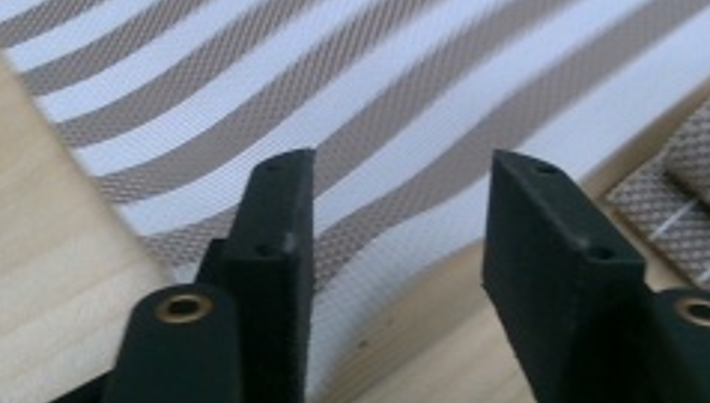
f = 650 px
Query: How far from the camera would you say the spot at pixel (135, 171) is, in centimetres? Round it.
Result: 16 centimetres from the camera.
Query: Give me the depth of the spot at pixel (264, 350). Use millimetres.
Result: Around 76 millimetres.
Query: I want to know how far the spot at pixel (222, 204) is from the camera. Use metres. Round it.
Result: Around 0.15 metres.
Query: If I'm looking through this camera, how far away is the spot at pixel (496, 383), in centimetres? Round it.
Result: Depth: 14 centimetres.
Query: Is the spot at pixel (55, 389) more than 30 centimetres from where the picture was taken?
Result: no
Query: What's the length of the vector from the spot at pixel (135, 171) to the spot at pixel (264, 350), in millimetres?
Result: It comes to 96 millimetres.
